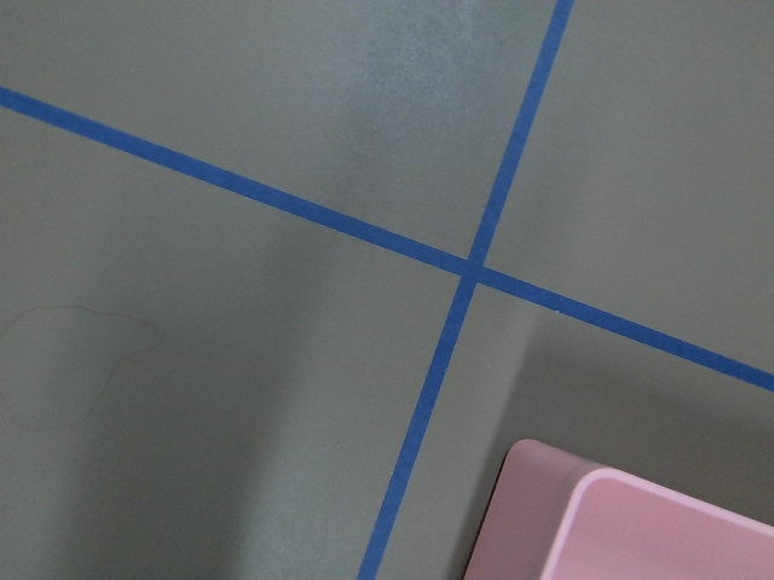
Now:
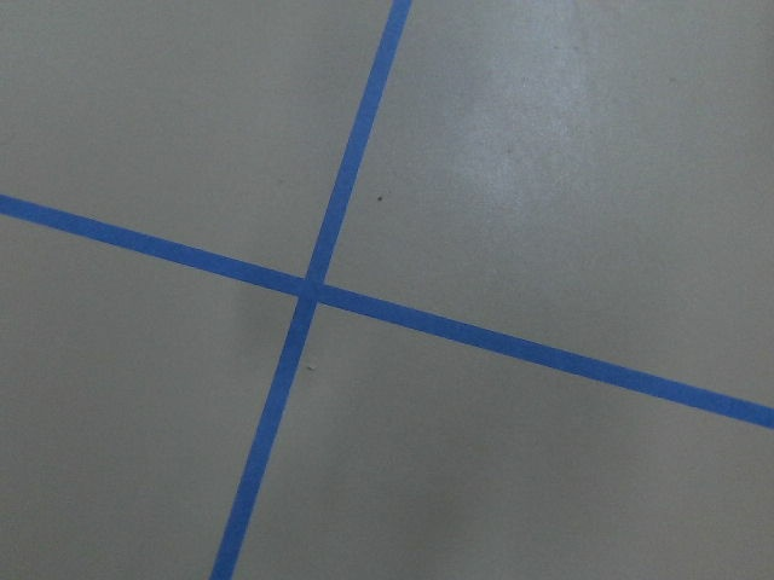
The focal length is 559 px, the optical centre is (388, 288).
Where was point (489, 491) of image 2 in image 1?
out of view
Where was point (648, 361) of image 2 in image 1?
[100, 111]
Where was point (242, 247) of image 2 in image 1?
out of view
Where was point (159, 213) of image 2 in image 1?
out of view
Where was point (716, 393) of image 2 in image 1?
[159, 145]
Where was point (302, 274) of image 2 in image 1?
out of view
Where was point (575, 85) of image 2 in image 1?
out of view
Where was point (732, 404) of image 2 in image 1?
[171, 156]
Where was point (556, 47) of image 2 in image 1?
out of view
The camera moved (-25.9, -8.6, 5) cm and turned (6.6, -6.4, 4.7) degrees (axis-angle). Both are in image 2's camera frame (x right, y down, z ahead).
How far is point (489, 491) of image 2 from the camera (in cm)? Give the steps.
Match in image 1: out of view, so can't triangulate
Depth ~ 27.3 cm
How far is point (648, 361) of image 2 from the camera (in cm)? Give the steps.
Match in image 1: (100, 111)
Lens distortion: small
Without the rotation = (100, 111) rotated by (-6.6, 6.4, -4.7) degrees = (171, 206)
Parallax in x = 171 - 648 = -477 px
Pixels from centre = 171 - 388 = -217 px
Depth = (focal length * move right - pixels from centre * move ahead) / parallax = (559 * (-25.9) - (-217) * 5) / (-477) = (-14478.1 - (-1085)) / (-477) = -13393.1 / (-477) = 28.1 cm
